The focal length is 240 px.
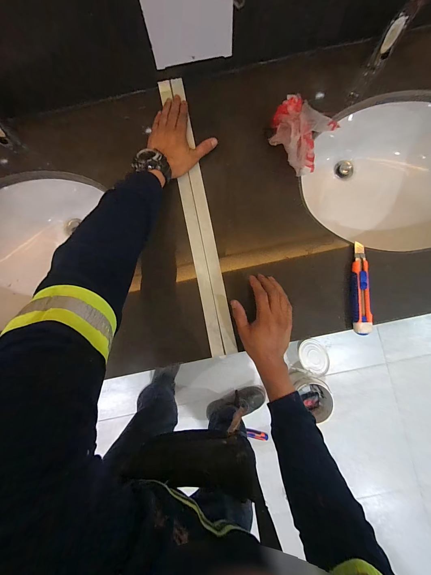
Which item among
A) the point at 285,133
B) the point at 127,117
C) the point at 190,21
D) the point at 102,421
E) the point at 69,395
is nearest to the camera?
the point at 69,395

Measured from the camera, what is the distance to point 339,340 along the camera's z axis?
1.290 meters

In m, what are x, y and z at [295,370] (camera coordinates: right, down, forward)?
(0.413, 0.427, 1.236)

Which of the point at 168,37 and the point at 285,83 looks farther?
the point at 285,83

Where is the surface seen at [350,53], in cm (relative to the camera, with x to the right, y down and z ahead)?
(31.5, -54.7, 55.9)

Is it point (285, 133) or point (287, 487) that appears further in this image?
point (285, 133)

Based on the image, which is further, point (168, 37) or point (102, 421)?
point (102, 421)

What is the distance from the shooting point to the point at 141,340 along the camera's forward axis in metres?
0.670

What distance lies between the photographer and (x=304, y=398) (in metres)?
1.047

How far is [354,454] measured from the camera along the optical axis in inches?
48.77

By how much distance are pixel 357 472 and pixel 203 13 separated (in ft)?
5.685

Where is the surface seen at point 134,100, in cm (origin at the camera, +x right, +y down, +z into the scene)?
(-17.6, -40.6, 51.8)

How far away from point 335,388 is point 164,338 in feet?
3.653

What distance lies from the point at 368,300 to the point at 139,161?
19.19 inches

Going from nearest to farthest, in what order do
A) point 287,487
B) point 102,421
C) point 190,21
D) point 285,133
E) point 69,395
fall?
point 69,395, point 190,21, point 287,487, point 285,133, point 102,421

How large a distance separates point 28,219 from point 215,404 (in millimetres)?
1055

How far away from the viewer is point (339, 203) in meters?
0.676

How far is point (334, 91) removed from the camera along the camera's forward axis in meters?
0.588

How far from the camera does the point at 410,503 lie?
4.135ft

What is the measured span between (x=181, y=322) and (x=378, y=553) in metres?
0.571

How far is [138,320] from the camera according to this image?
660 mm

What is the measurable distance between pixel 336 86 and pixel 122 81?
0.501 m

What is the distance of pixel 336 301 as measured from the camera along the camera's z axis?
1.580 feet
